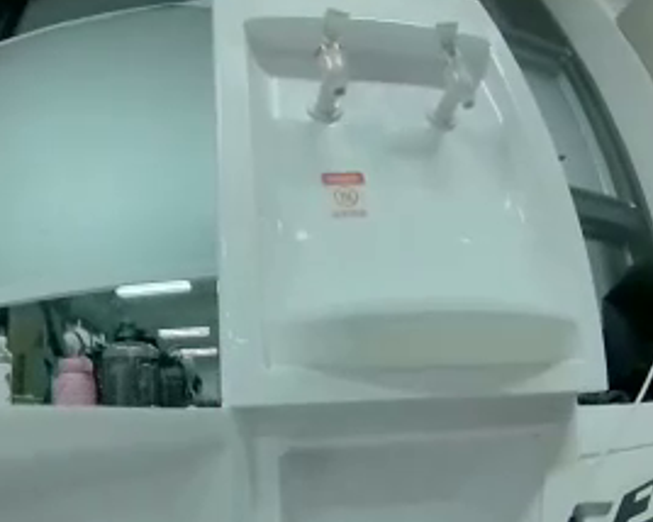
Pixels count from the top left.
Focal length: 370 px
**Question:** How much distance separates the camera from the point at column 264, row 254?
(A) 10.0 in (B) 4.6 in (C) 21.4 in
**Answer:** A

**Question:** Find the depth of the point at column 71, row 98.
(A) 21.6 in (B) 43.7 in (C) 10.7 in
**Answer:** B

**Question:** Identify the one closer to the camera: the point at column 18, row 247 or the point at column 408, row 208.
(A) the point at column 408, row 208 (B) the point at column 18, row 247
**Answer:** A

